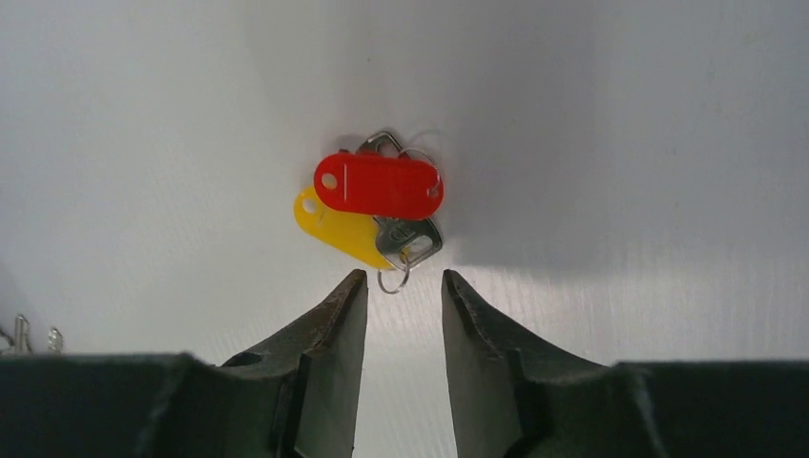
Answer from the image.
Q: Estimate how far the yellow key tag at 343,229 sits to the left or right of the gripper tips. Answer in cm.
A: 2.4 centimeters to the left
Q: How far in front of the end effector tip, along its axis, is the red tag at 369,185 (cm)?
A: 2.6 centimeters
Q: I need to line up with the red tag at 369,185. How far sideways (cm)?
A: 1.2 centimeters to the left
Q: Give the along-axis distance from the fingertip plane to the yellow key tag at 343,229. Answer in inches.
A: 0.9 inches
